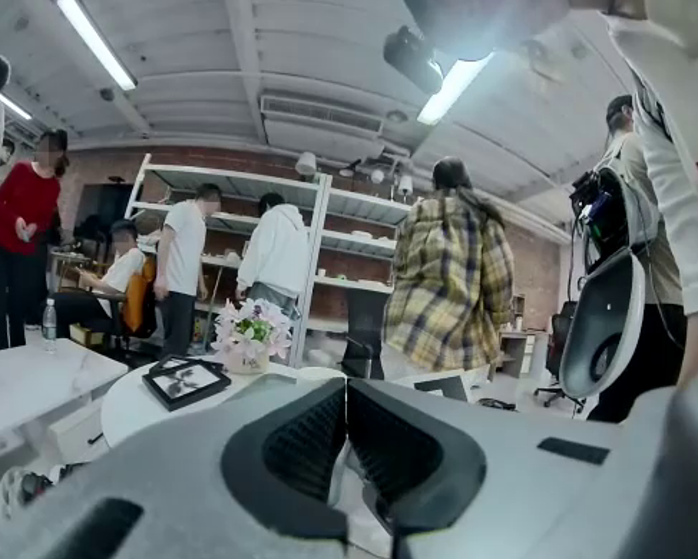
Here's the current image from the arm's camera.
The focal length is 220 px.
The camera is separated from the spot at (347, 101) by 2.01 meters.
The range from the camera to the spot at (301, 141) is 2.37 meters.
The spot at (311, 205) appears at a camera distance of 2.57 meters.
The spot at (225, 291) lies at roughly 2.38 meters from the camera.
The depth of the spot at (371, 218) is 2.75 meters.
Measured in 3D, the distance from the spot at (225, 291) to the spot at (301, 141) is 2.08 meters.
